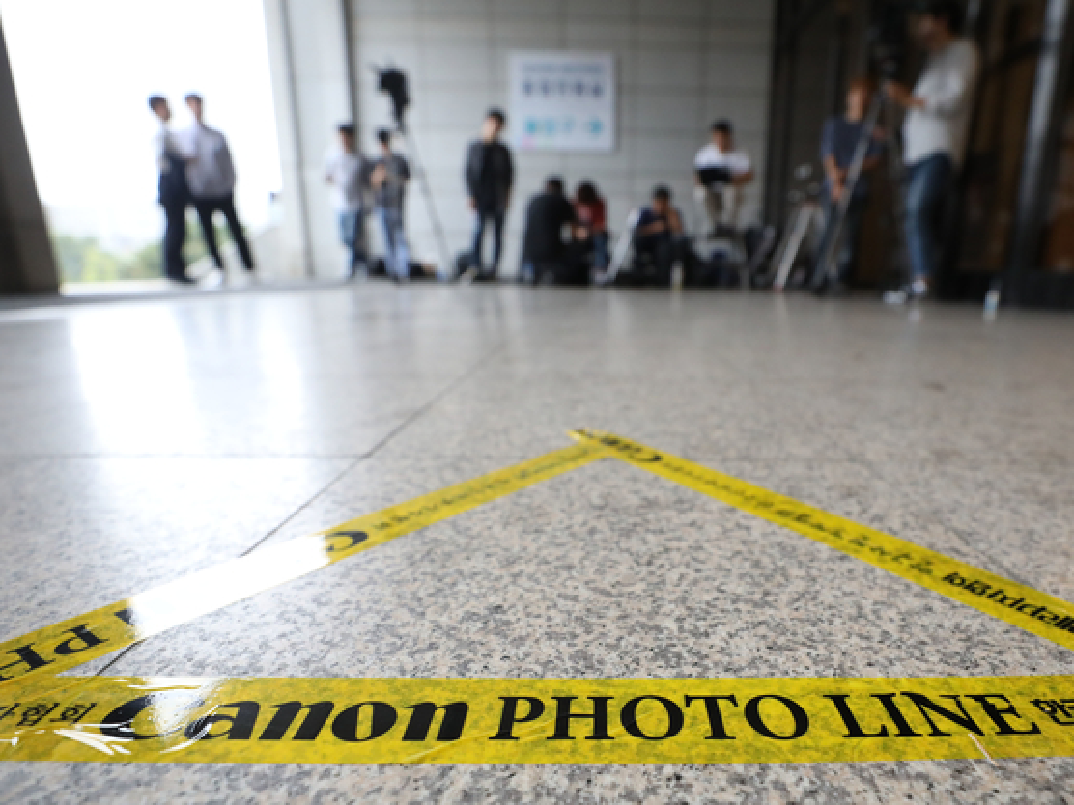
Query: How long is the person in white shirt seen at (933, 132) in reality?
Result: 1.80m
